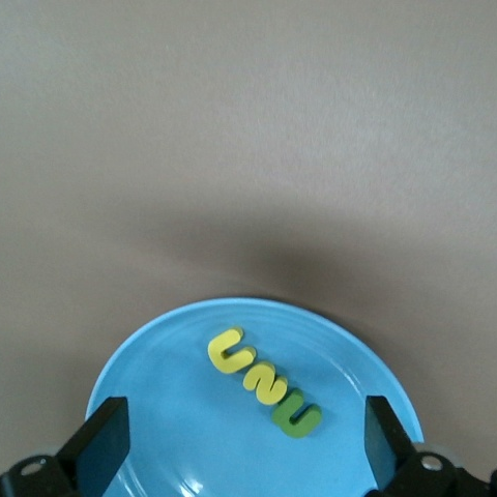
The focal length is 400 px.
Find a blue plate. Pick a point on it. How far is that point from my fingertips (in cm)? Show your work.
Where the fingertips would meet: pixel (248, 404), depth ≈ 16.4 cm
Blue plate: pixel (204, 439), depth ≈ 24.8 cm
Ahead = object depth − fingertip depth = 24.8 − 16.4 = 8.4 cm
Right of the fingertips ≈ -3.3 cm
Down from the fingertips ≈ 5.4 cm
Straight-line distance = √(ahead² + right² + down²) = √(8.4² + (-3.3)² + 5.4²) = 10.5 cm
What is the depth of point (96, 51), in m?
0.23
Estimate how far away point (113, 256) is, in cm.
24.3
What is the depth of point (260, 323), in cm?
22.6
